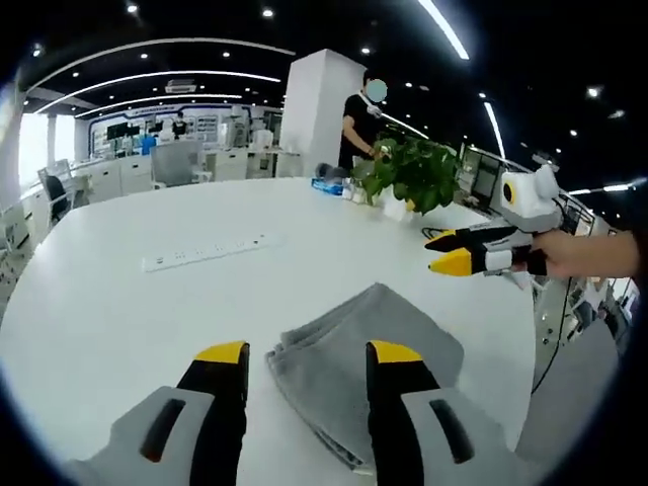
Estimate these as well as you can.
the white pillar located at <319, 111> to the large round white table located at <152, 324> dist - 329.3 centimeters
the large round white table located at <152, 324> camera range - 20.5 centimeters
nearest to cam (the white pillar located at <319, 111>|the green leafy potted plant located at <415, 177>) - the green leafy potted plant
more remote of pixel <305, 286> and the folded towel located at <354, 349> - pixel <305, 286>
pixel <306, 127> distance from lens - 290.3 centimeters
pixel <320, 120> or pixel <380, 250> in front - pixel <380, 250>
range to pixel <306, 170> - 304.1 centimeters
